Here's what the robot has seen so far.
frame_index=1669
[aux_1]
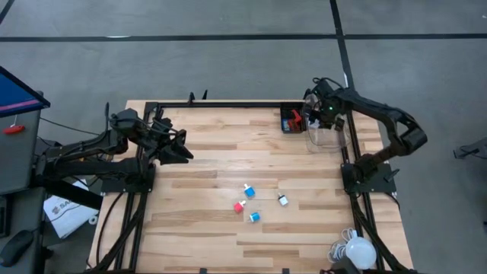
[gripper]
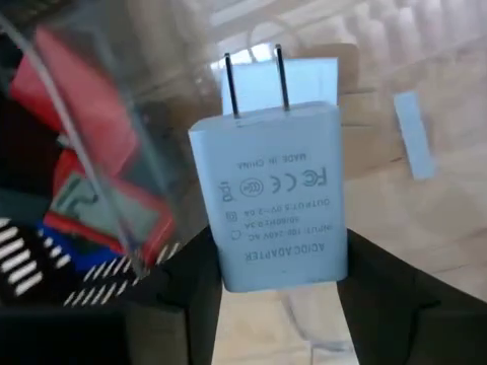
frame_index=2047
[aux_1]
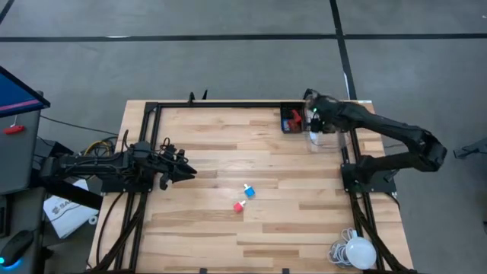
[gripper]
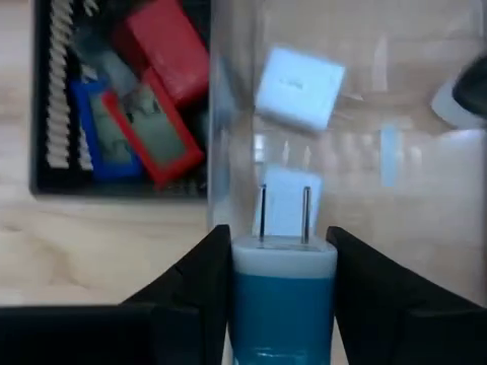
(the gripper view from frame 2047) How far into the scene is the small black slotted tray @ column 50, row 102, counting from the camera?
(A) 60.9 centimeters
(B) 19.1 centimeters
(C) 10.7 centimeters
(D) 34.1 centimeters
(B)
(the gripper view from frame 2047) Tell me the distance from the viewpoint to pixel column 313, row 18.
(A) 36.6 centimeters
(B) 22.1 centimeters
(B)
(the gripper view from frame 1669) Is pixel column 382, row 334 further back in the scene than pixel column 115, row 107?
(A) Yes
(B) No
(B)
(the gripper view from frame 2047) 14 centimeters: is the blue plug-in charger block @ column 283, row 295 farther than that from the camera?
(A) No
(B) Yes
(A)
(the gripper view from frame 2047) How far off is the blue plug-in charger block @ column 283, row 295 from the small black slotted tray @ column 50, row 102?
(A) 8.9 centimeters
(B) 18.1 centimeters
(B)
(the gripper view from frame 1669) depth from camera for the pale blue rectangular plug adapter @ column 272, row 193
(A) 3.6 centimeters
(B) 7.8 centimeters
(B)
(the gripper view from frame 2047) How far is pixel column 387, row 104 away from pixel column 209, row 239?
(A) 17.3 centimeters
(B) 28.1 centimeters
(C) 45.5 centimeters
(A)
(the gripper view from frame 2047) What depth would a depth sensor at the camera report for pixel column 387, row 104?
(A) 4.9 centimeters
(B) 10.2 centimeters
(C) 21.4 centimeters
(C)
